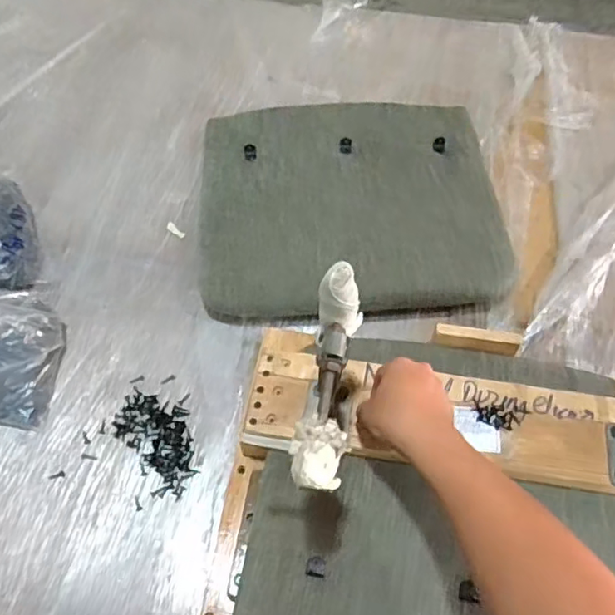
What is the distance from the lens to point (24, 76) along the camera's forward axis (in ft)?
3.526

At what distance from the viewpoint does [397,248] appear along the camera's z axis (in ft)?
2.636

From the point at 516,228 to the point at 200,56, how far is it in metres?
0.671

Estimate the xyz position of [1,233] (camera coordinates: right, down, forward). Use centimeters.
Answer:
(-42.8, -10.3, 81.9)

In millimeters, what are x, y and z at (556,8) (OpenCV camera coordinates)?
(893, -1071, 2049)

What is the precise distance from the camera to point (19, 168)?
928 mm

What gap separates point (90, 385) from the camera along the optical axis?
29.71 inches

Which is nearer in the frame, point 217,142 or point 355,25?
point 217,142

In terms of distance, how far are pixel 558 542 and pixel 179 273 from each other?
62.6 cm

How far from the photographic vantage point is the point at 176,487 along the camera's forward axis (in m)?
0.687

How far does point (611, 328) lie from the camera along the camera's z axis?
77.8 cm

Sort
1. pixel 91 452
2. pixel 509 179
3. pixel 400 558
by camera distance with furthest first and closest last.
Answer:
1. pixel 509 179
2. pixel 91 452
3. pixel 400 558

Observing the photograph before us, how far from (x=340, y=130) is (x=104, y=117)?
421 mm

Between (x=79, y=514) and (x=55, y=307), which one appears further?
(x=55, y=307)

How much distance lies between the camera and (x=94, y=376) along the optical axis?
76.3 cm

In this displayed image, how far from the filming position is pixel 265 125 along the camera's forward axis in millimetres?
928

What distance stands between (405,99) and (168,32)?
483 millimetres

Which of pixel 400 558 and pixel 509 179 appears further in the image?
pixel 509 179

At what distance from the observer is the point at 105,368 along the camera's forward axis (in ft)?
2.524

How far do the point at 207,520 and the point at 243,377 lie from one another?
18.1cm

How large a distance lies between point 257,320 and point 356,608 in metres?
0.386

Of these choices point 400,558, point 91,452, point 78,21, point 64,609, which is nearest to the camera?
point 400,558

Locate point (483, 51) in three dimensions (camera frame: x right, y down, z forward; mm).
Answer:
(342, -497, 1116)
